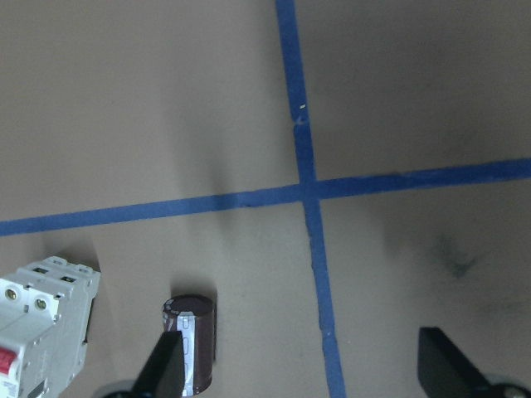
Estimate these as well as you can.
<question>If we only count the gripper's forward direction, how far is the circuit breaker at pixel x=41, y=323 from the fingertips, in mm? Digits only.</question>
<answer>46</answer>
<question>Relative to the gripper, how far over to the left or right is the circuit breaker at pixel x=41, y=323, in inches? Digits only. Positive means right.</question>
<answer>-5.3</answer>
